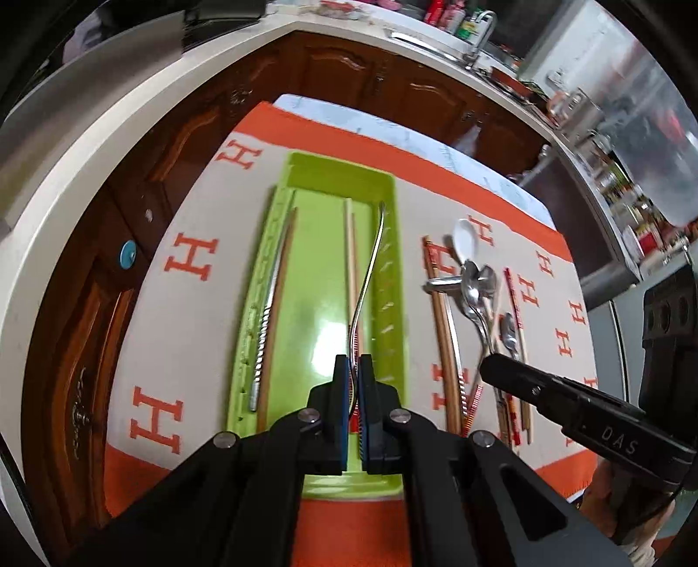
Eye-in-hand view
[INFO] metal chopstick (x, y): <266, 323>
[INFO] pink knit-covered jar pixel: Not in frame
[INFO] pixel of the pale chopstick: <349, 244>
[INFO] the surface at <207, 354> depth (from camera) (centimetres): 19.1
